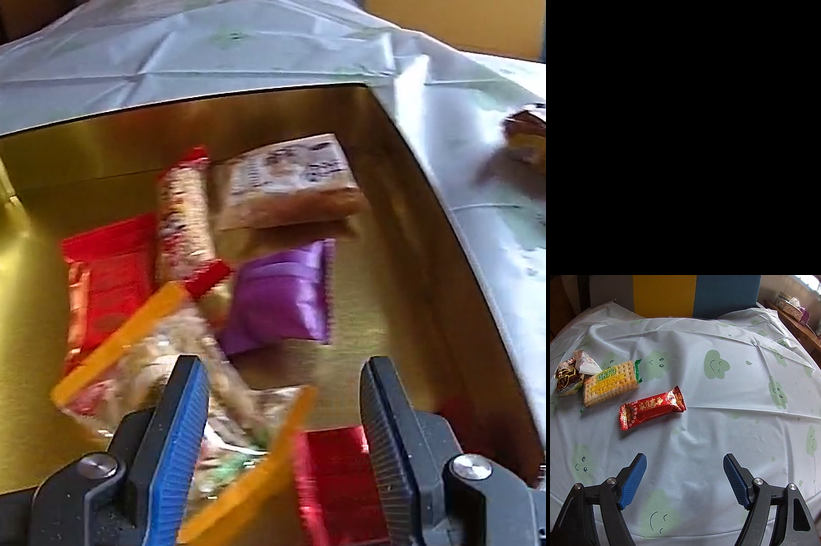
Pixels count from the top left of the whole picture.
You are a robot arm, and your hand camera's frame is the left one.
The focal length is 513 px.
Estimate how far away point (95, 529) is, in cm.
6.4
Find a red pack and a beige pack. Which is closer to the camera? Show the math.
Red pack: pixel (113, 285), depth ≈ 25.6 cm
Beige pack: pixel (287, 186), depth ≈ 28.4 cm
Comparison: 25.6 < 28.4
Closer to the camera: red pack
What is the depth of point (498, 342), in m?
0.176
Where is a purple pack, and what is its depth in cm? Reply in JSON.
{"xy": [283, 302], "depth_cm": 21.2}
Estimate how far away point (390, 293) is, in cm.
26.1
